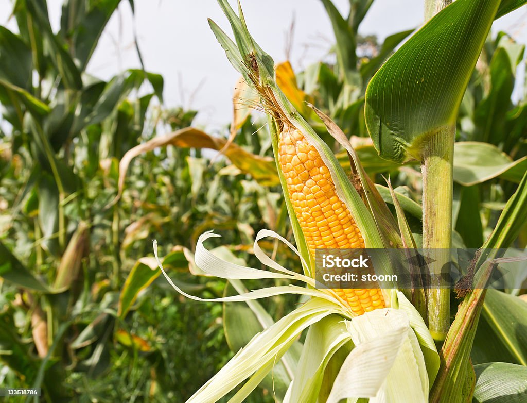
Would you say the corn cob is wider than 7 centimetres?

nope

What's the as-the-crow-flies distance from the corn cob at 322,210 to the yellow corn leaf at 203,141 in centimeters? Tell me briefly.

Looks like 42.3 centimetres.

